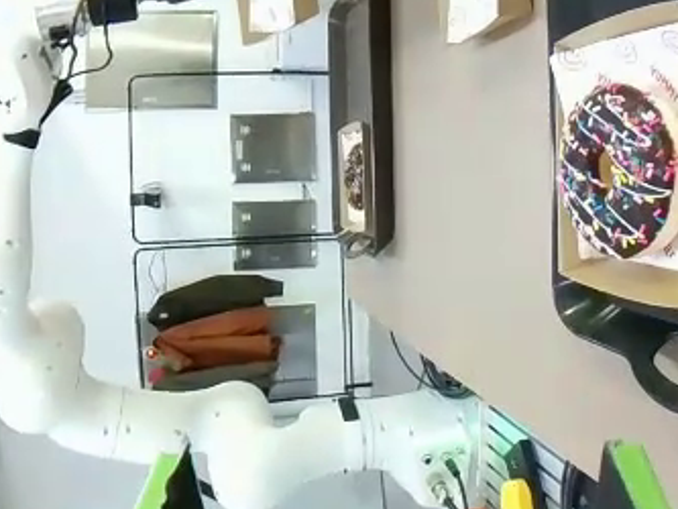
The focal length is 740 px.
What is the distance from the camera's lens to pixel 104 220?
432.9 cm

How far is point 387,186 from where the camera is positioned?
3.068 feet

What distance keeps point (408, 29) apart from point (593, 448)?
0.556 m

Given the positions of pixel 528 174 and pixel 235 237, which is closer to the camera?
pixel 528 174

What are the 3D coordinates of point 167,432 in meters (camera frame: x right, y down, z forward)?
(-0.240, 0.247, 0.990)

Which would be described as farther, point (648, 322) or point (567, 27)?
point (567, 27)

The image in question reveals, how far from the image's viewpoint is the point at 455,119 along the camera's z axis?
715 mm

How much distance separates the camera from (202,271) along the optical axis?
4.450 meters

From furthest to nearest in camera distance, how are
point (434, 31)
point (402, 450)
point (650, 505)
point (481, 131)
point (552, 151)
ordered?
point (402, 450)
point (434, 31)
point (481, 131)
point (552, 151)
point (650, 505)

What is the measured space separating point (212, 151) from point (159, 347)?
122.9 centimetres

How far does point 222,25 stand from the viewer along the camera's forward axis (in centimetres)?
441.5

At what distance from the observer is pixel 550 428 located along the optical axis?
54.2cm

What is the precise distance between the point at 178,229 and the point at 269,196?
59.7 cm

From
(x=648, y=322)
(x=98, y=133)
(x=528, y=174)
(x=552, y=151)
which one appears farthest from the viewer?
(x=98, y=133)

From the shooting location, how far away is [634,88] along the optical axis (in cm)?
34.9

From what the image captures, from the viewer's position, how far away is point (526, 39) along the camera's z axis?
55.0cm

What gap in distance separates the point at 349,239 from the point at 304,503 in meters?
3.882

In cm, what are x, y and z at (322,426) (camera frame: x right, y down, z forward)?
(-2.5, 25.3, 106.8)

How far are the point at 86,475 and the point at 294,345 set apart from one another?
1.586 m

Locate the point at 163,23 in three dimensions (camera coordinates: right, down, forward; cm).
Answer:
(-109.8, -143.0, 435.3)

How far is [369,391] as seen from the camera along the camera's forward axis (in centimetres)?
458.6

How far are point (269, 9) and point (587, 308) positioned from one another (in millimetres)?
443
